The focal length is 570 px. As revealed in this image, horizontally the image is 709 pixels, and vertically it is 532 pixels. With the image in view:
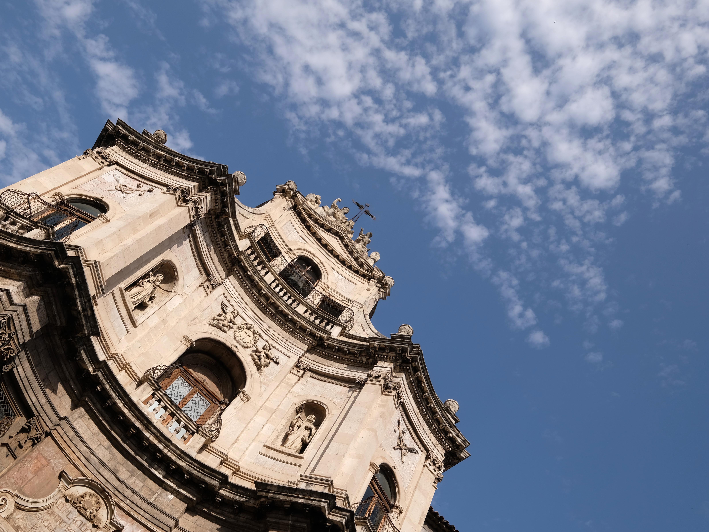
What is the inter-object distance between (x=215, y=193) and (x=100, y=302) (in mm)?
7057

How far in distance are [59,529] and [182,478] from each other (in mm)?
3282

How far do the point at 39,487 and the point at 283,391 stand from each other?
30.9ft

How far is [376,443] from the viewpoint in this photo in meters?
19.7

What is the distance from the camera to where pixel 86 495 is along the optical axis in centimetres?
1442

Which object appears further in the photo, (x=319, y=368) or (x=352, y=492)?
(x=319, y=368)

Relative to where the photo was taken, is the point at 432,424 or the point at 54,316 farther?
the point at 432,424

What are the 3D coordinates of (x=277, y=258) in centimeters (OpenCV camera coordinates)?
(-369, -34, 2696)

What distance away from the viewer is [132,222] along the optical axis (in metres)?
18.2

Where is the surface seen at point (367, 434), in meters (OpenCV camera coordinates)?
(0.44, 5.77, 19.68)

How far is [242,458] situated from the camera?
739 inches

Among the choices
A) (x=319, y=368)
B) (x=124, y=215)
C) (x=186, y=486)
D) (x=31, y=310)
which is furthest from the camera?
(x=319, y=368)

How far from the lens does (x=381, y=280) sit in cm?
3142

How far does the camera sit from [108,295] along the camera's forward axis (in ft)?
57.7

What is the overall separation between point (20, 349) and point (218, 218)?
10453 millimetres

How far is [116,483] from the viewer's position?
14.9 metres

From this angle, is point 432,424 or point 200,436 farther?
point 432,424

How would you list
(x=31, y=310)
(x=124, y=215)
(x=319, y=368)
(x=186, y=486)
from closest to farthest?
(x=31, y=310)
(x=186, y=486)
(x=124, y=215)
(x=319, y=368)

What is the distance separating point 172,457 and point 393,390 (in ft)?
29.3

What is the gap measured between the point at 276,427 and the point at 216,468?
353 centimetres

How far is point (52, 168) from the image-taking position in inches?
766

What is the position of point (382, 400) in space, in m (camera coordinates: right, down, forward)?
(1.04, 5.02, 21.46)

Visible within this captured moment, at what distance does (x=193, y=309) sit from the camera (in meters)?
21.2
